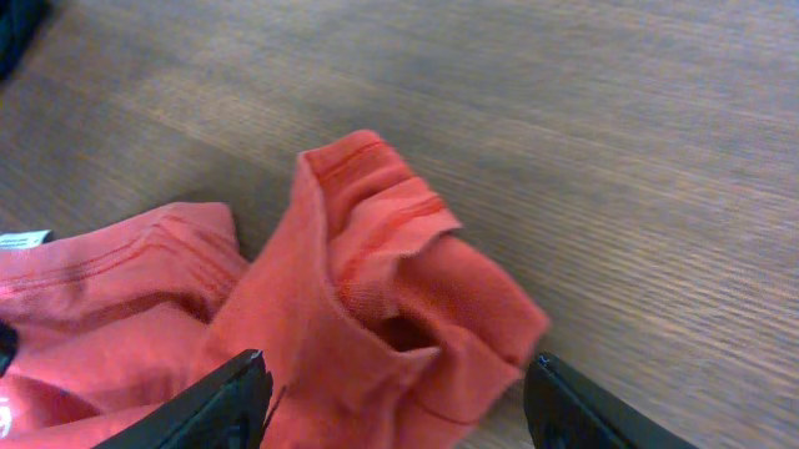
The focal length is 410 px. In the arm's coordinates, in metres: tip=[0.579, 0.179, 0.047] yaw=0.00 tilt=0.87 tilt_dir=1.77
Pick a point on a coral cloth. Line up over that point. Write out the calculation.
Coral cloth: at (395, 328)
Going straight down, the gripper lands at: (416, 378)
Error right in the image ≈ -0.007 m
Error up in the image ≈ 0.015 m
Image right, in the arm's axes = (cos(yaw), sin(yaw)) = (cos(0.00), sin(0.00)) = (1.000, 0.000)
Image up, in the arm's axes = (-sin(yaw), cos(yaw)) = (0.000, 1.000)
Move = error right × image right + error up × image up = -0.007 × (1.000, 0.000) + 0.015 × (0.000, 1.000) = (-0.007, 0.015) m
Target = tip + move = (0.579, 0.179) + (-0.007, 0.015) = (0.572, 0.194) m
Length of the move = √((-0.007)² + 0.015²) = 0.017 m
Lined up before the move (within 0.02 m)? 0.017 < 0.02, so yes
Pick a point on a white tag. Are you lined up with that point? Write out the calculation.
White tag: at (20, 241)
Going straight down, the gripper lands at: (416, 378)
Error right in the image ≈ -0.217 m
Error up in the image ≈ 0.070 m
Image right, in the arm's axes = (cos(yaw), sin(yaw)) = (cos(0.00), sin(0.00)) = (1.000, 0.000)
Image up, in the arm's axes = (-sin(yaw), cos(yaw)) = (0.000, 1.000)
Move = error right × image right + error up × image up = -0.217 × (1.000, 0.000) + 0.070 × (0.000, 1.000) = (-0.217, 0.070) m
Target = tip + move = (0.579, 0.179) + (-0.217, 0.070) = (0.362, 0.249) m
Length of the move = √((-0.217)² + 0.070²) = 0.228 m
Lined up (within 0.02 m)? 0.228 ≥ 0.02, so no
